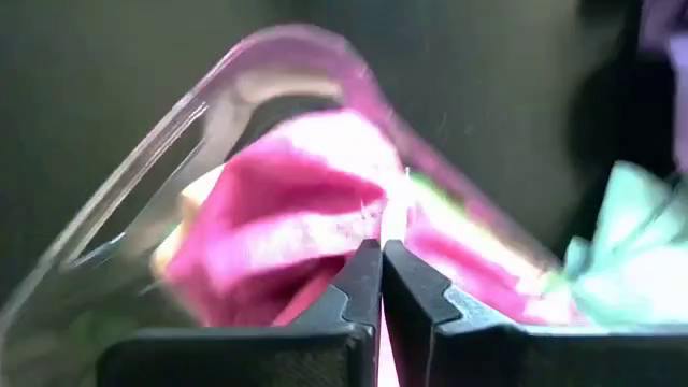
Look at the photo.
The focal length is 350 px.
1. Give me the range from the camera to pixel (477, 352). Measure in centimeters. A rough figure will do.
Estimated at 4 cm.
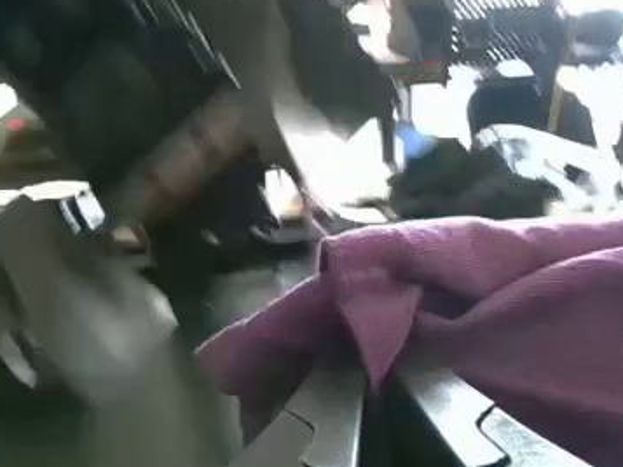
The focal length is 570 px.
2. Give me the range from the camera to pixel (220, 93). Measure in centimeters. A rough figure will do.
Estimated at 18 cm.
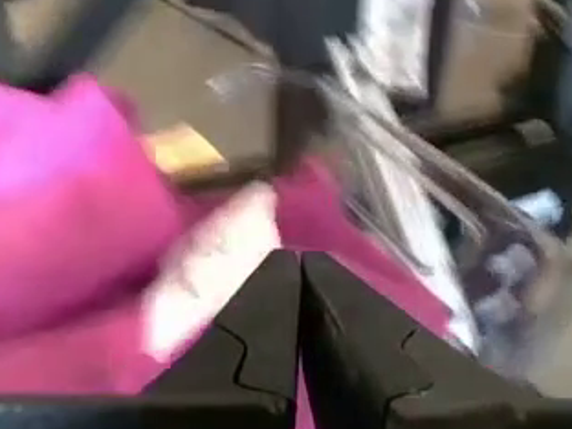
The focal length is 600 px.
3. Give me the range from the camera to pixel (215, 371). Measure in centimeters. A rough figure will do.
Estimated at 6 cm.
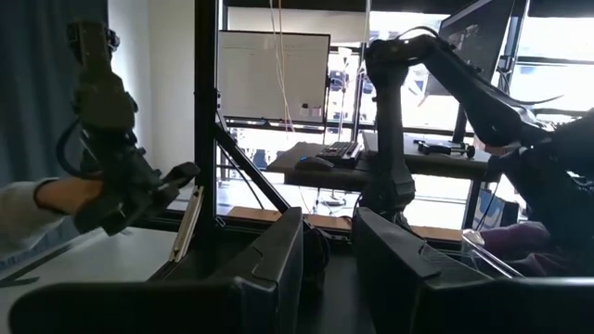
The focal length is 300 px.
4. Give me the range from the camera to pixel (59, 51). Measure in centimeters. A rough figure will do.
Estimated at 177 cm.
